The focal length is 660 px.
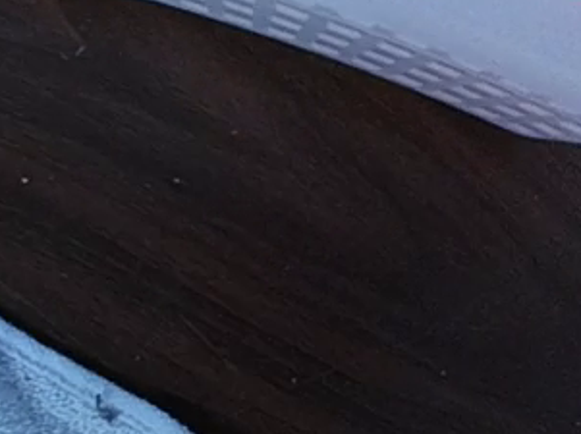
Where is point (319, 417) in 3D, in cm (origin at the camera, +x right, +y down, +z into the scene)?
(0.8, 5.0, 16.0)

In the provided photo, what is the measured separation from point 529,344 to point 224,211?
91 mm

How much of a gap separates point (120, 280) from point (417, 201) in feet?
0.261

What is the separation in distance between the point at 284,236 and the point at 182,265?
0.027 meters

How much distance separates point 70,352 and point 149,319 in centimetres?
2.2

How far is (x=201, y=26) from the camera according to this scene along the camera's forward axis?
169 millimetres

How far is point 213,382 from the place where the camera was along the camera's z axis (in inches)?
6.19

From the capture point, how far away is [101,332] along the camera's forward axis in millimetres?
155

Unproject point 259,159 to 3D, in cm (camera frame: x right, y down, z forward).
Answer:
(-0.8, -1.5, 16.7)

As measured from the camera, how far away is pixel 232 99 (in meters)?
0.168

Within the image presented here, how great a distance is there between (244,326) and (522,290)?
0.078 metres

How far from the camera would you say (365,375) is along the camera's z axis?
0.164 metres

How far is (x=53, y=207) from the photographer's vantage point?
0.156m

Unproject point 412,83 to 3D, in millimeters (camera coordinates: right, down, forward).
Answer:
(32, -35, 167)

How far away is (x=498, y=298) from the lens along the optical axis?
173mm

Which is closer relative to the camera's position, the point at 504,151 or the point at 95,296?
the point at 95,296

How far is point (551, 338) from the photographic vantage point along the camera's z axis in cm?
17.4

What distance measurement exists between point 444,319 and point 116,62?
109 mm

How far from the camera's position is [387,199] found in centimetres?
17.1
